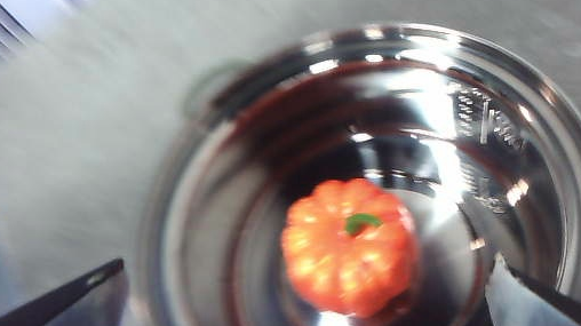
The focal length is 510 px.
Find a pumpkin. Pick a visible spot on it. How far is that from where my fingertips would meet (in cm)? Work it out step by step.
Where the fingertips would meet: at (309, 273), depth ~ 13.4 cm
Pumpkin: at (349, 243), depth ~ 28.6 cm
Forward = object depth - fingertip depth = 28.6 - 13.4 = 15.2 cm
Right of the fingertips ~ 2.2 cm
Down from the fingertips ~ 1.3 cm
Distance = sqrt(forward**2 + right**2 + down**2) = sqrt(15.2**2 + 2.2**2 + 1.3**2) = 15.4 cm
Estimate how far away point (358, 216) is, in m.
0.289
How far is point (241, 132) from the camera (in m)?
0.327
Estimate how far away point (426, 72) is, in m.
0.307
